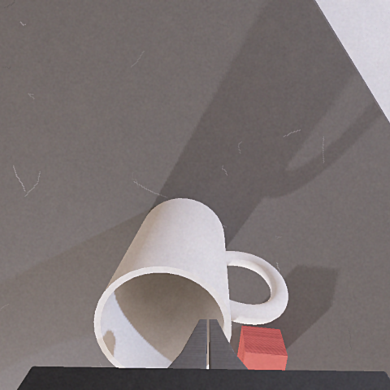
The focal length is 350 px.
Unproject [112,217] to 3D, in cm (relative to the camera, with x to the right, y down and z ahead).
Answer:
(-6.3, 1.7, 27.0)

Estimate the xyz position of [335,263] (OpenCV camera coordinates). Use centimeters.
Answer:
(11.1, 5.4, 27.1)

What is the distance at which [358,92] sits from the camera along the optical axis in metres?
0.236

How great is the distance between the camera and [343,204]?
258mm

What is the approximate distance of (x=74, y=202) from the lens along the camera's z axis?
26.8 centimetres

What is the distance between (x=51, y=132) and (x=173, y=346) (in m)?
0.170

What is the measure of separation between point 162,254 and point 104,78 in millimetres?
140

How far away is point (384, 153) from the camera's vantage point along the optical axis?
0.247 metres

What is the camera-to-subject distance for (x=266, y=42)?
0.231 metres

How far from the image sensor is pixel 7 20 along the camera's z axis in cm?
23.6

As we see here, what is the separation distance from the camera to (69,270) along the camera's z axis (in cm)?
28.4

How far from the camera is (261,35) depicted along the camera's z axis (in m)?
0.230

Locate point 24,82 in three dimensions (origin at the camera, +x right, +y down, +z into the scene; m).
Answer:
(-0.119, -0.078, 0.246)

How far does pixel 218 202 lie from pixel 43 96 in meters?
0.146

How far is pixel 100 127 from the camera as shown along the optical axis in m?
0.252
